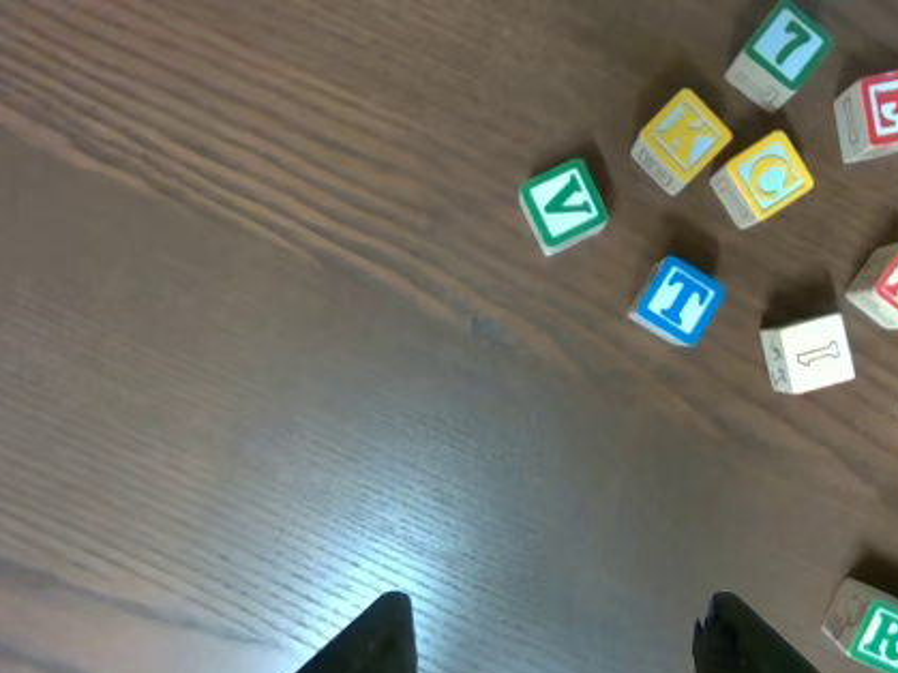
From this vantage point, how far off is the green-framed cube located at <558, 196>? Roughly 11.8 in.
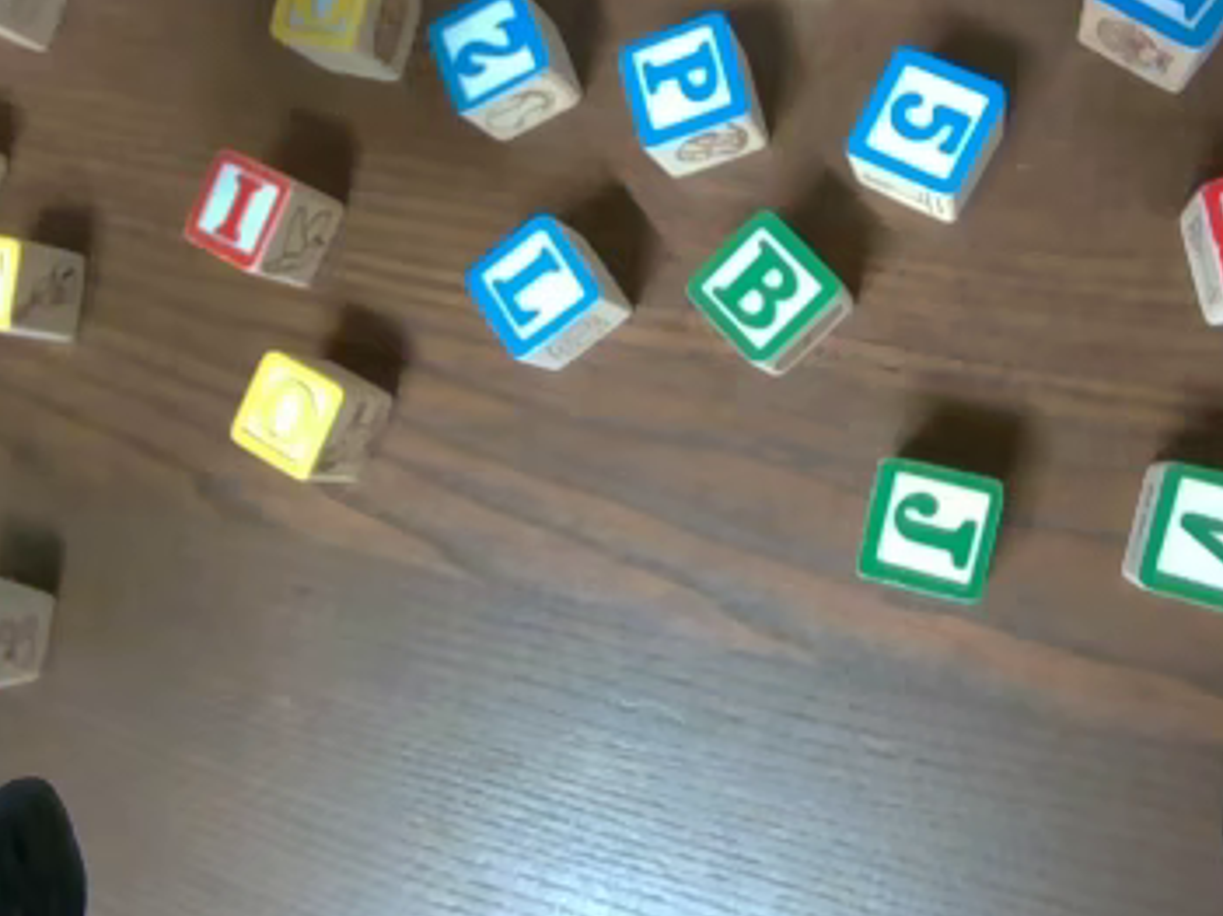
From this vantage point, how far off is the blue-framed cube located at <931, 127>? Roughly 11.0 in.
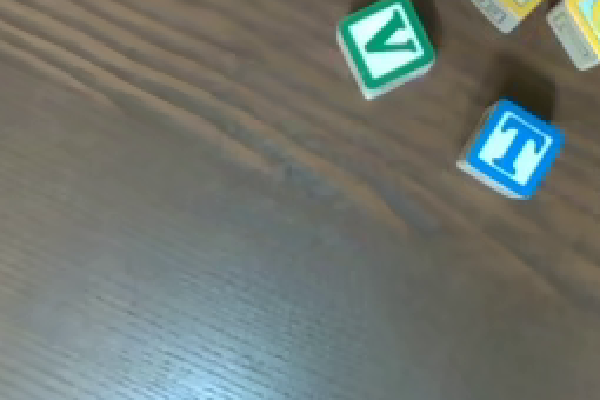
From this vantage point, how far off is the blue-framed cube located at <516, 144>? Roughly 12.0 in.
